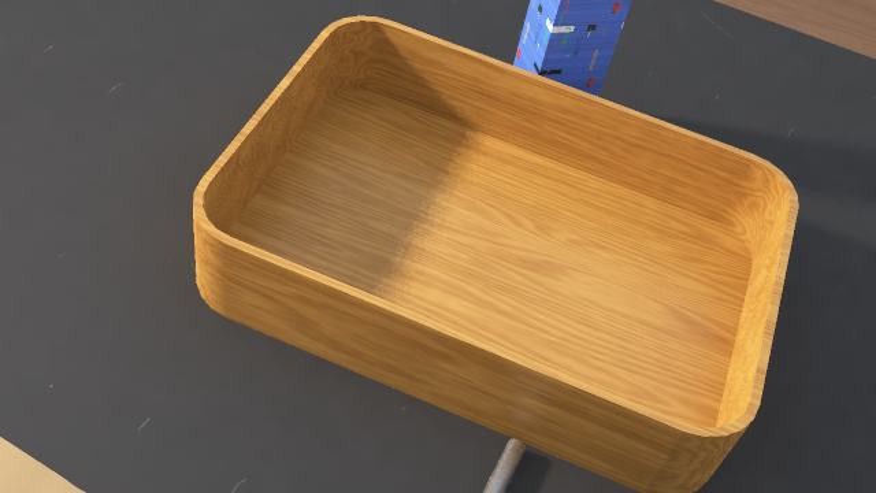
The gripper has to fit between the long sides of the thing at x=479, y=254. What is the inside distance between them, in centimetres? 18
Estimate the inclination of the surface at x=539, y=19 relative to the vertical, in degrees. 0
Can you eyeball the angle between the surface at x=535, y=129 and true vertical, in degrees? 0
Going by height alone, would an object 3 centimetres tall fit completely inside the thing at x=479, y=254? yes
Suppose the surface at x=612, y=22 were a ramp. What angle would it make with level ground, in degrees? 90
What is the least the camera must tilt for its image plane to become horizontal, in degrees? 41
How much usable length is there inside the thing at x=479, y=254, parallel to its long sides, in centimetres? 26
